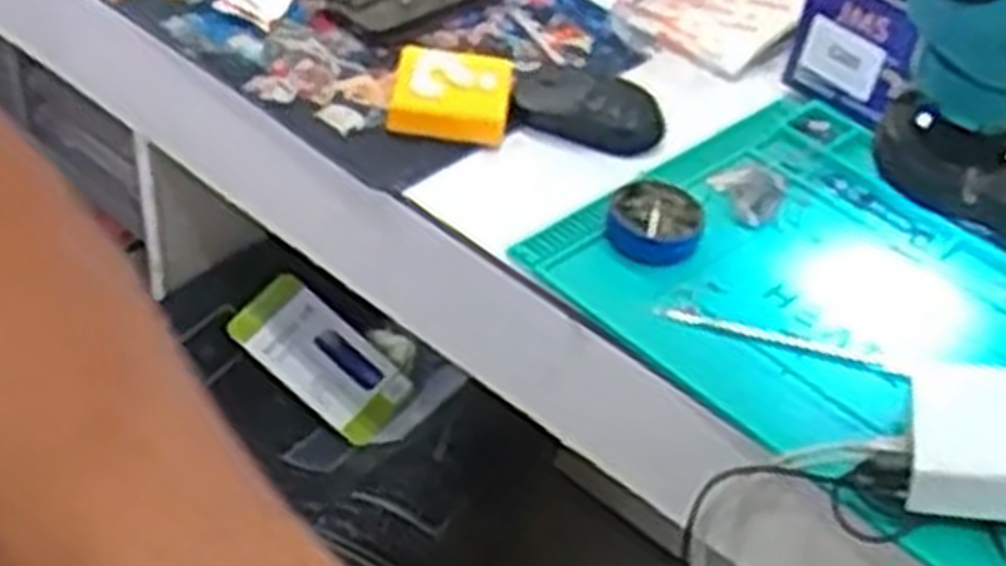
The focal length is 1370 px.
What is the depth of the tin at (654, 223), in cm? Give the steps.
Edges: (604, 223), (703, 223)
True span: about 6.4 cm
Span in pixels = 703 - 604 = 99 px
Distance = focal length * true span / span in pixels = 1370 * 6.4 / 99 = 88.6 cm
